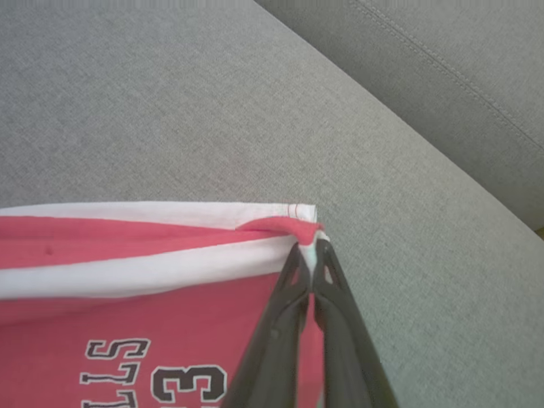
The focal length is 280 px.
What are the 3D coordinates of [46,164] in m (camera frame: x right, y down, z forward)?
(-0.140, -0.024, 0.190)

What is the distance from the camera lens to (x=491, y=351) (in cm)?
15.9

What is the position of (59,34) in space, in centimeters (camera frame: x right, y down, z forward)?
(-15.9, -12.7, 23.1)

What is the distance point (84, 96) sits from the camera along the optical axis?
20.9 cm

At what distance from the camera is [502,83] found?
28.0 cm

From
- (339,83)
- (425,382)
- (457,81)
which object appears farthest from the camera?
(457,81)

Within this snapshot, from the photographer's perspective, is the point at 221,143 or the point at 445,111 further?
the point at 445,111

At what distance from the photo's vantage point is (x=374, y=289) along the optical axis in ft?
0.555

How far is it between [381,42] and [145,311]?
35.0 centimetres

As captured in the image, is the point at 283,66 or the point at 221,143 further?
the point at 283,66

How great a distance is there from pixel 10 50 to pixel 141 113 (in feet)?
0.374

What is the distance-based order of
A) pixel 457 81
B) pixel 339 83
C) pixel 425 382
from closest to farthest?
pixel 425 382
pixel 339 83
pixel 457 81

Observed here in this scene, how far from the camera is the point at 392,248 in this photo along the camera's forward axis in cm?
18.2

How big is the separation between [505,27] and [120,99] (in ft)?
1.310

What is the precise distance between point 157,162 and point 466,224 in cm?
22.7

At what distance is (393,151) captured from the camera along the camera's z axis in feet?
0.711

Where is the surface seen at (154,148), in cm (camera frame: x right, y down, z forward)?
(-7.6, -3.6, 19.7)

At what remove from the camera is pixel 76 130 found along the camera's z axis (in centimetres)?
19.9

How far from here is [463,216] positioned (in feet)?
0.657

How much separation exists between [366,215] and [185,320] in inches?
5.14

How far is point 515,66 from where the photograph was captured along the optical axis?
0.281 m

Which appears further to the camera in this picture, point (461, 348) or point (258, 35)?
point (258, 35)

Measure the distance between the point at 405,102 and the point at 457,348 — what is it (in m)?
0.280
